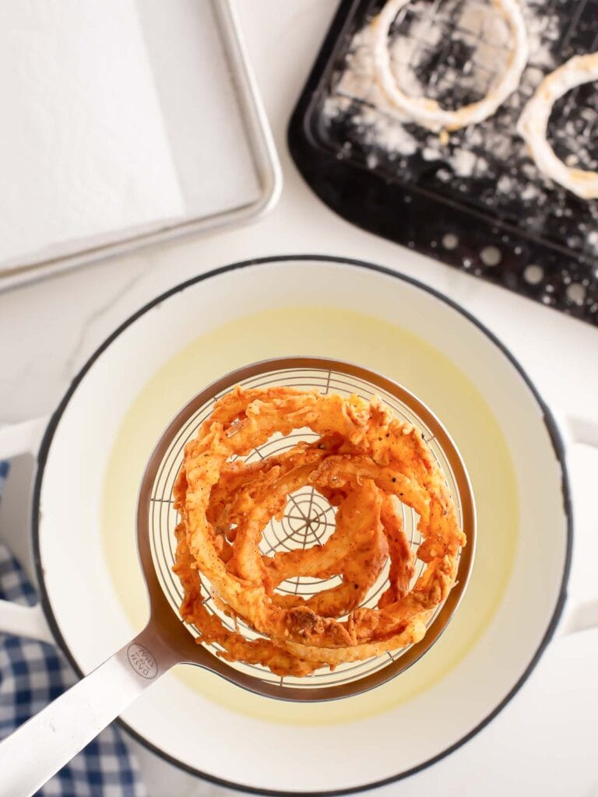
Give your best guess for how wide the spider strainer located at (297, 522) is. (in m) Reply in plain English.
It measures about 0.140 m.
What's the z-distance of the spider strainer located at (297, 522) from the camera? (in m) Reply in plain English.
0.508 m from the camera.
